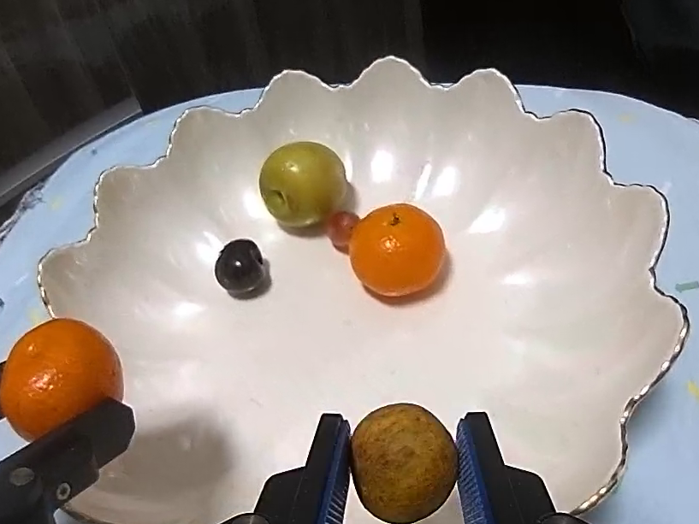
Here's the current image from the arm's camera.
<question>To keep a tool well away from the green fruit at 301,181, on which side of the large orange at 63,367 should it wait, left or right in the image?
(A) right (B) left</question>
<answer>(B) left</answer>
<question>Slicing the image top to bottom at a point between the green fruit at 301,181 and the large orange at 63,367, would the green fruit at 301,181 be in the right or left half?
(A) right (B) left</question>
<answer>(A) right</answer>
